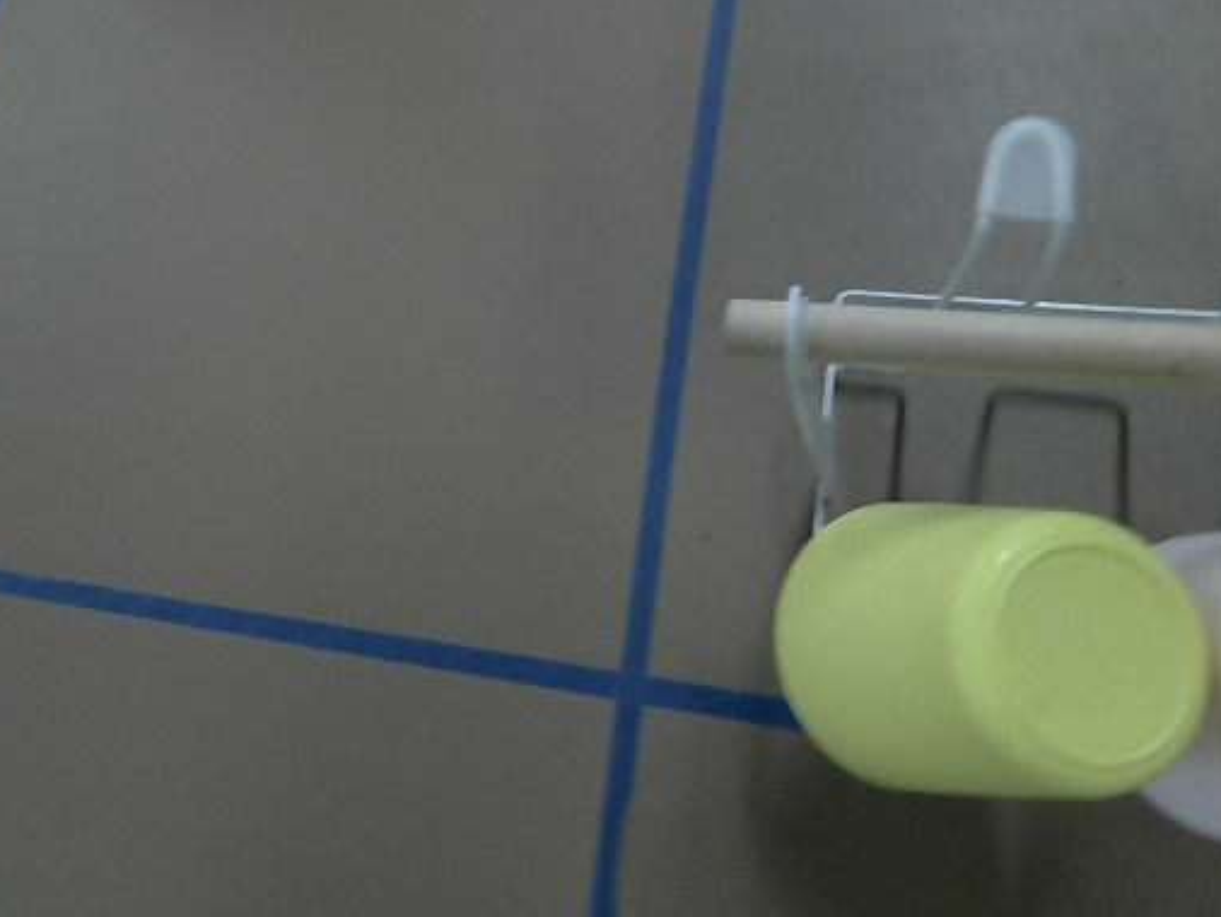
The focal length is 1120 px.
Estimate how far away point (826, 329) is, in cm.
23.8
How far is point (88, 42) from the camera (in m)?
0.571
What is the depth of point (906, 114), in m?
0.437
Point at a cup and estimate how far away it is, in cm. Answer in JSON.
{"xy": [973, 650], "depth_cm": 22.1}
